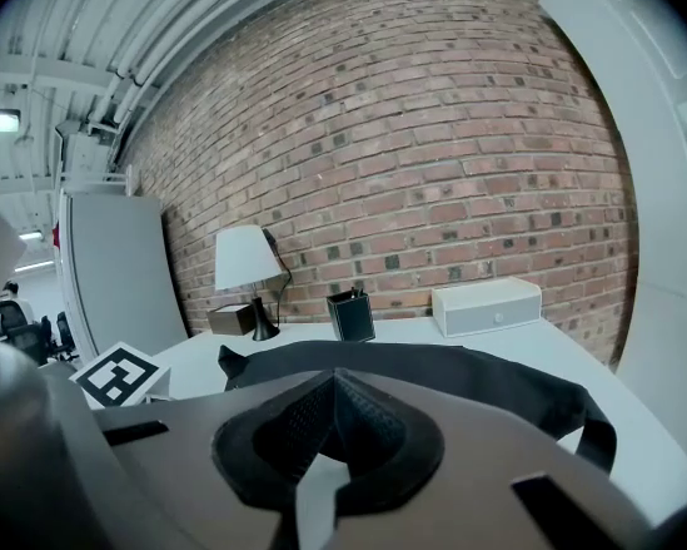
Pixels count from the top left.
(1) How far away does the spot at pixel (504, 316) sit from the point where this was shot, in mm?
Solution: 347 millimetres from the camera.
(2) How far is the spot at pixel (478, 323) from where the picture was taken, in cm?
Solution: That's 37 centimetres.
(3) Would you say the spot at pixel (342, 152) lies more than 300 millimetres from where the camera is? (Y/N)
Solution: Y.
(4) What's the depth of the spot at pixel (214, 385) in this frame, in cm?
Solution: 34 centimetres or so.
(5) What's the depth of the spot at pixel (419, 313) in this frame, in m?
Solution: Roughly 0.56 metres.
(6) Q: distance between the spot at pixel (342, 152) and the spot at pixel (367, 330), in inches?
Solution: Just about 21 inches.
